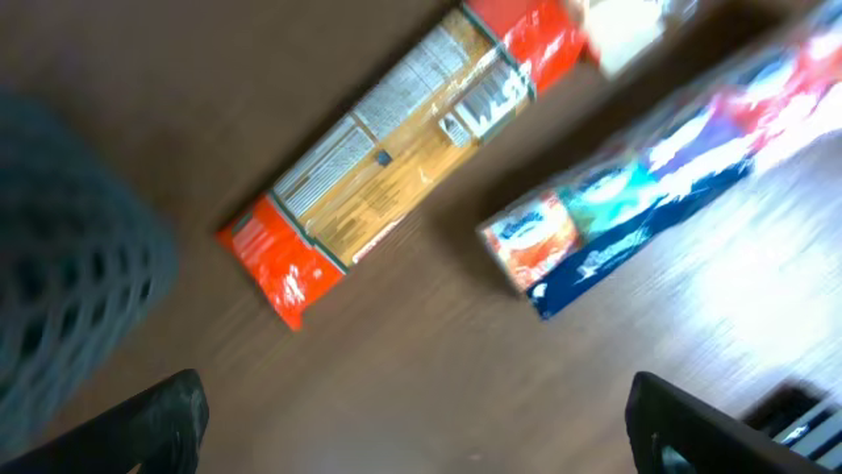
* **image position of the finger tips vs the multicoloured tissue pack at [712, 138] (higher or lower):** Lower.
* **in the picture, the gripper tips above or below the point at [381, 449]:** Above.
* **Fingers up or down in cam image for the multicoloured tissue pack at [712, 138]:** Up.
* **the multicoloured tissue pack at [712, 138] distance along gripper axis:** 17.8 centimetres.
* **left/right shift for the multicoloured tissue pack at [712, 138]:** 17.1 centimetres to the right.
